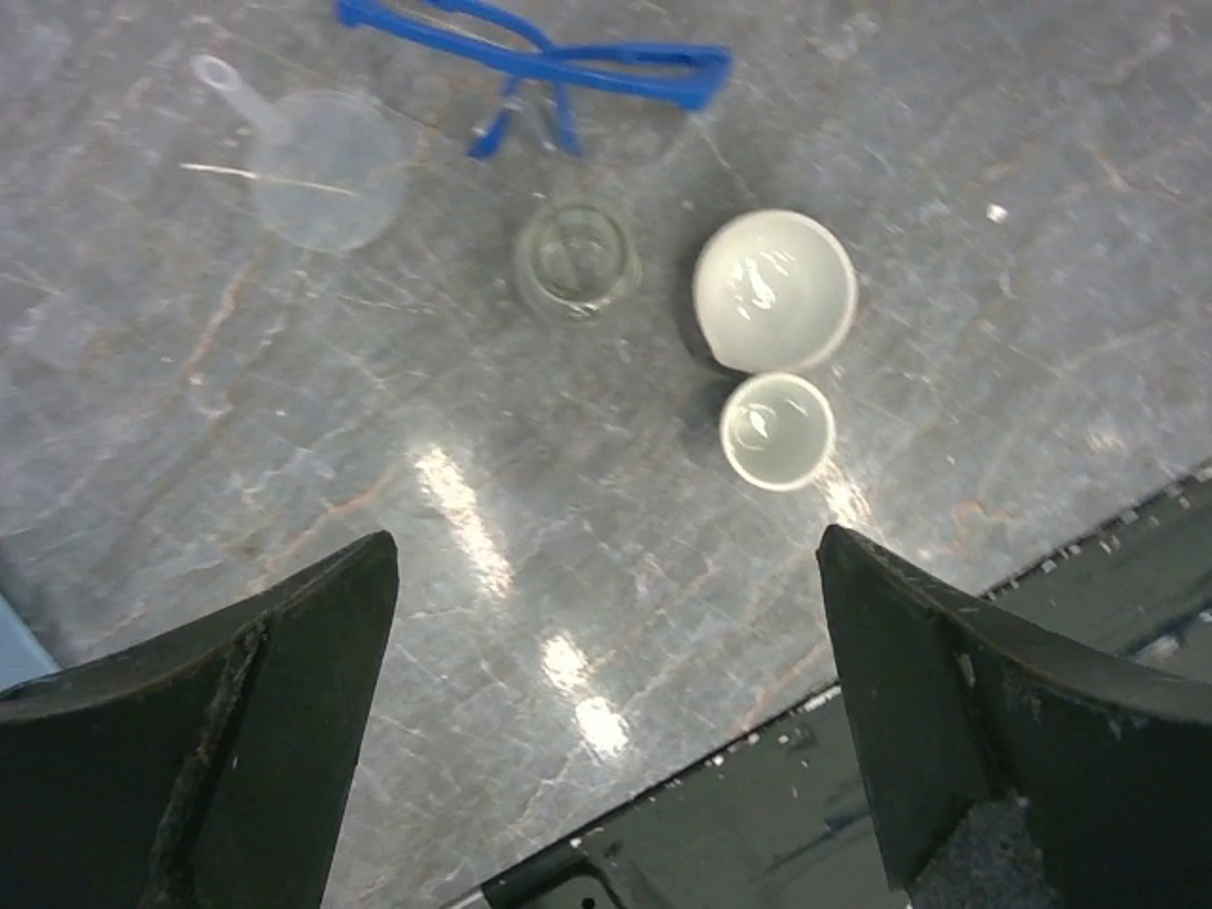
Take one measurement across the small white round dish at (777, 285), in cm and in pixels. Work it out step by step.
Real span ~ 6.6 cm
Edges: (694, 291), (856, 291)
Apparent span = 856 - 694 = 162 px
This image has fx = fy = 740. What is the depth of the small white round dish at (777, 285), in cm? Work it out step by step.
Distance from the camera = focal length * real span / apparent span = 740 * 6.6 / 162 = 30.1 cm
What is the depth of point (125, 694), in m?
0.074
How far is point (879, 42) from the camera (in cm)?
31.2
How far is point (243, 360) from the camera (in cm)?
30.9
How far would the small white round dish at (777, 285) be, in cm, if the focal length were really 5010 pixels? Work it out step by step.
Distance from the camera = focal length * real span / apparent span = 5010 * 6.6 / 162 = 204.1 cm
